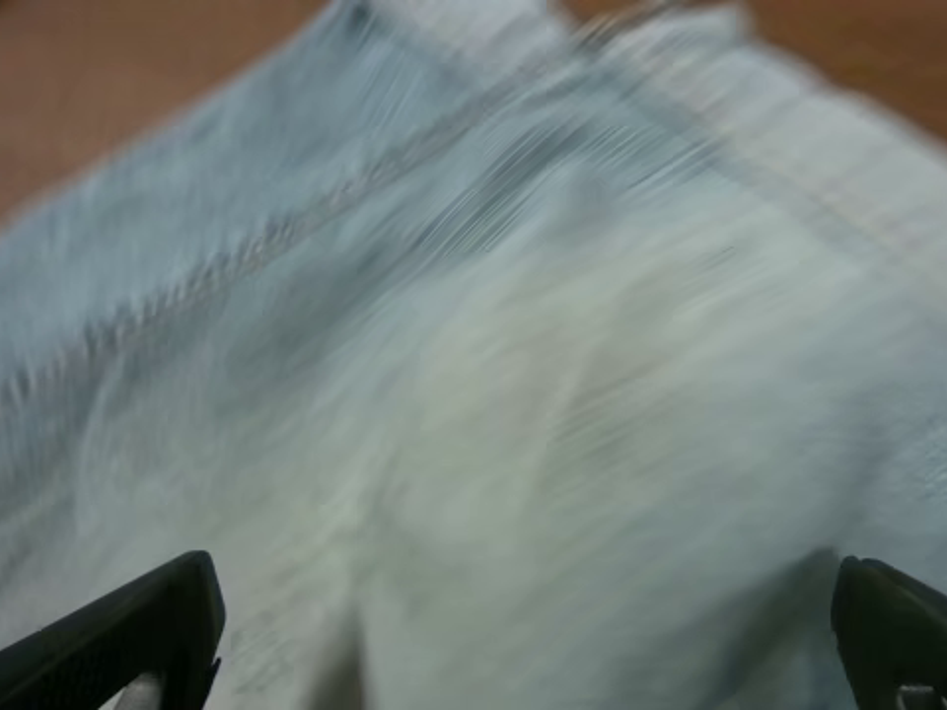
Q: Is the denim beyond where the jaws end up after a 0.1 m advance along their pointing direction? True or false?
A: False.
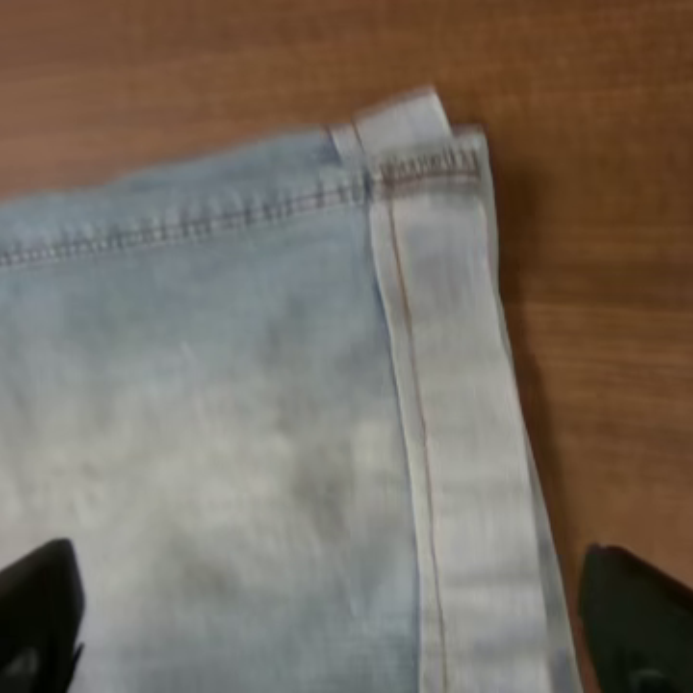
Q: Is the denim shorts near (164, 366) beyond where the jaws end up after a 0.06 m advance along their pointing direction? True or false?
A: True.
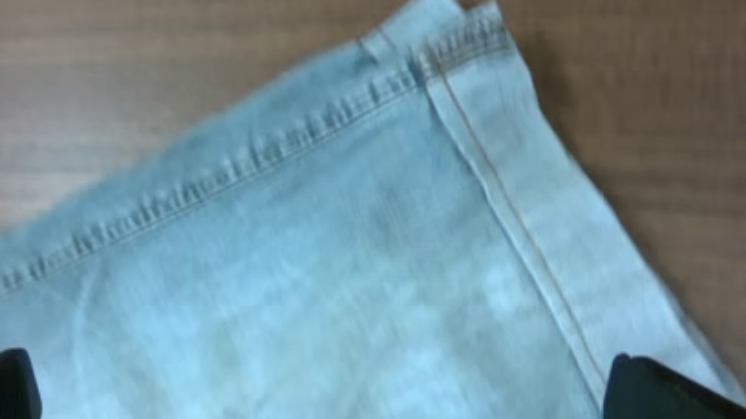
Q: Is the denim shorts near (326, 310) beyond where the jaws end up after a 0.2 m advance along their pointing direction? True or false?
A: False.
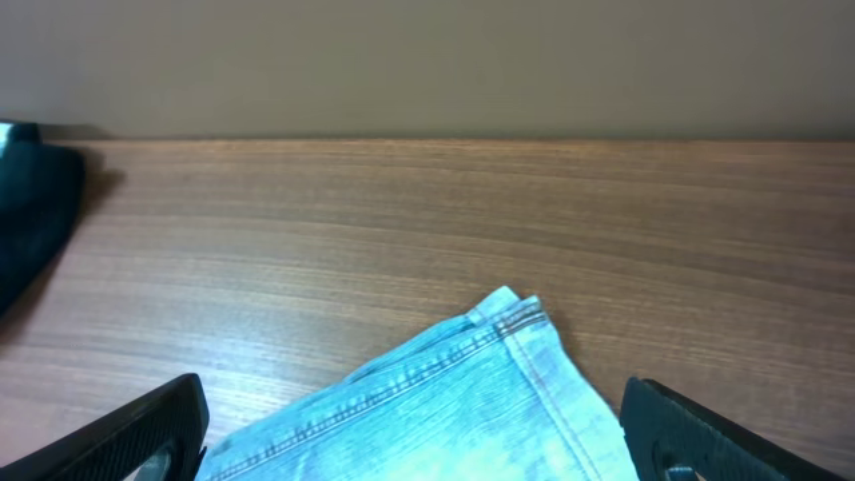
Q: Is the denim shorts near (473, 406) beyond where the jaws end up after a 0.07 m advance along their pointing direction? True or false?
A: True.
